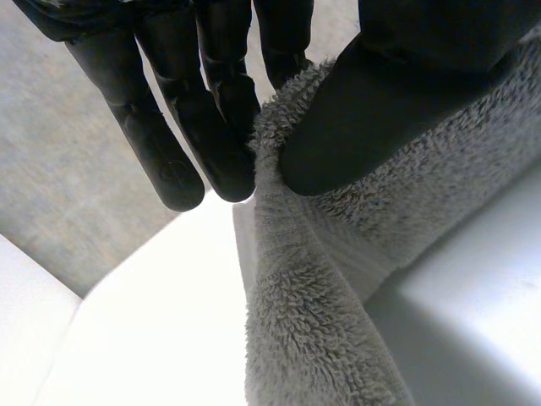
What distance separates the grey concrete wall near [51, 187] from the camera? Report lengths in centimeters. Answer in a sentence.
The range from the camera to the grey concrete wall near [51, 187] is 58.4 centimeters.
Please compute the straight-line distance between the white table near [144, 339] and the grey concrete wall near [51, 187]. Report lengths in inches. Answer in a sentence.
The real-world distance between the white table near [144, 339] and the grey concrete wall near [51, 187] is approximately 15.4 inches.
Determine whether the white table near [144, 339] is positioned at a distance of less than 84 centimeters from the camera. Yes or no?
Yes.
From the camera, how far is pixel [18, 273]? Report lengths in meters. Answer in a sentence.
In this image, the depth of pixel [18, 273] is roughly 0.536 meters.
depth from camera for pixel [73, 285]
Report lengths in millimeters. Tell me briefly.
Along the camera's viewing axis, pixel [73, 285] is 633 millimeters out.
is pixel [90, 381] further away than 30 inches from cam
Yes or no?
No.
